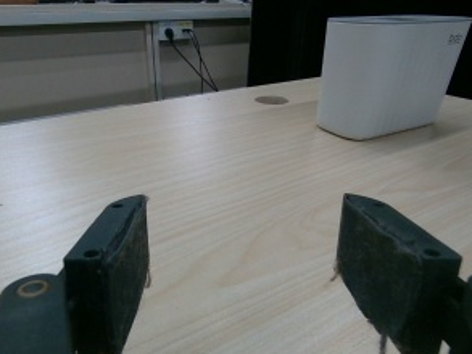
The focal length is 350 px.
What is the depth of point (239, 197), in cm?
26.3
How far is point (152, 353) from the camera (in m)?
0.15
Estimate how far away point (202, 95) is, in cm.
51.6
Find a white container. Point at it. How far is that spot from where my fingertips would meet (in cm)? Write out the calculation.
Where the fingertips would meet: pixel (245, 216), depth ≈ 11.4 cm
White container: pixel (392, 53), depth ≈ 32.3 cm
Ahead = object depth - fingertip depth = 32.3 - 11.4 = 20.9 cm
Right of the fingertips ≈ 15.4 cm
Down from the fingertips ≈ -13.7 cm
Distance = √(ahead² + right² + down²) = √(20.9² + 15.4² + (-13.7)²) = 29.4 cm
